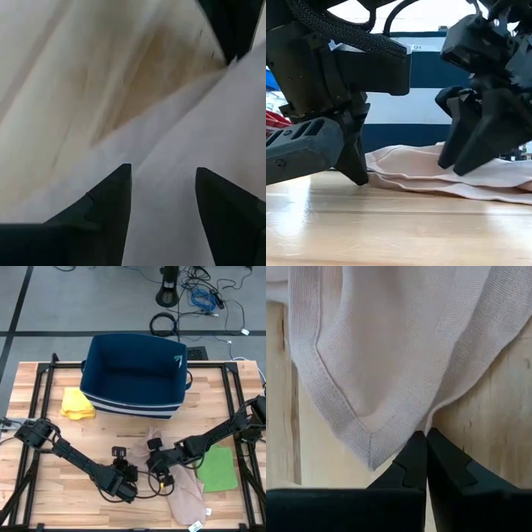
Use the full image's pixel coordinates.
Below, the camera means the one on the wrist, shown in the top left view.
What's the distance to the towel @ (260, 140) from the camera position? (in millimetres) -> 138 mm.
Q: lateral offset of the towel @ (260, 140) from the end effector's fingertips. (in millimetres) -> Right: 58 mm.
